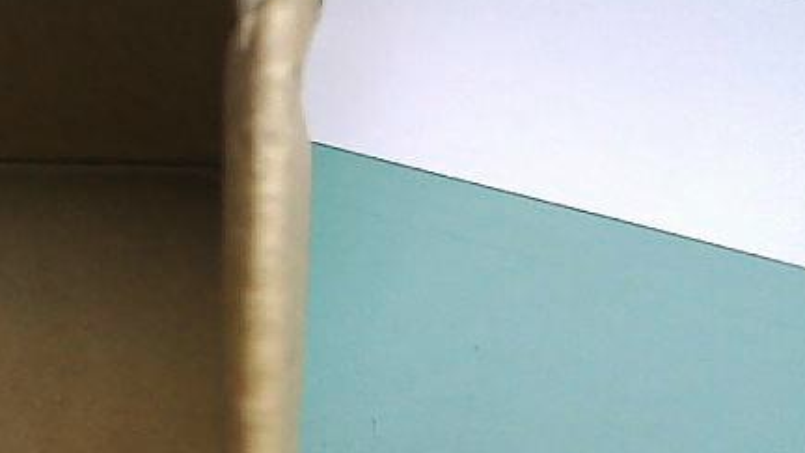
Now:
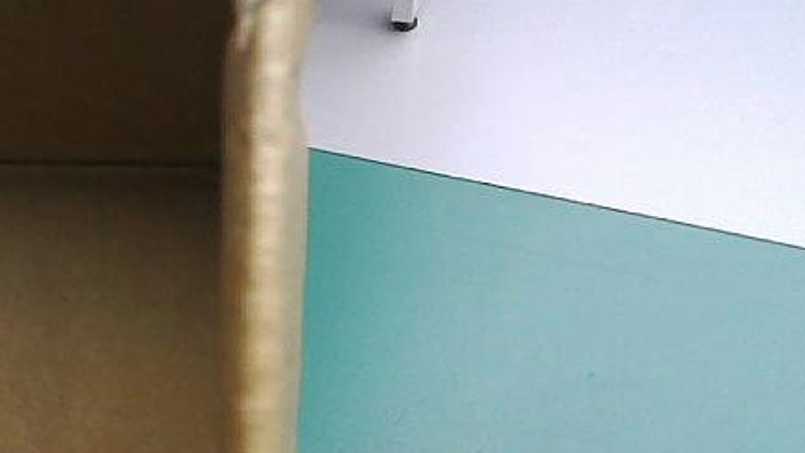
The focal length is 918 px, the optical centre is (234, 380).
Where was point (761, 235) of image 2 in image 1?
[635, 221]
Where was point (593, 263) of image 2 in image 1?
[483, 242]
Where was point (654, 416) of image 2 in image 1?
[533, 388]
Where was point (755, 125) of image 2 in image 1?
[634, 117]
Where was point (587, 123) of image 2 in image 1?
[482, 108]
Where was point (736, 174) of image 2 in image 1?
[615, 163]
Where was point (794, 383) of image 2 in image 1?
[659, 359]
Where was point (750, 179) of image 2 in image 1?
[627, 168]
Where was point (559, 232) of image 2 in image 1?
[453, 211]
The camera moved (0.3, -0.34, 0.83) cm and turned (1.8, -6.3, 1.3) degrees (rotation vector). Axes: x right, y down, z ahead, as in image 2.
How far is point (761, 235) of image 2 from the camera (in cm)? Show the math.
Same point in image 1: (635, 221)
Lens distortion: small
Corrected for the turn = (635, 221) rotated by (-1.8, 6.3, -1.3) degrees = (756, 232)
Parallax in x = 756 − 761 = -5 px, too small to triangulate
Estimated depth ≈ 58.1 cm
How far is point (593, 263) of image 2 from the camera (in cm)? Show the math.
Same point in image 1: (483, 242)
Lens distortion: small
Corrected for the turn = (483, 242) rotated by (-1.8, 6.3, -1.3) degrees = (591, 260)
Parallax in y = 260 − 263 = -3 px, too small to triangulate
Estimated depth ≈ 59.0 cm
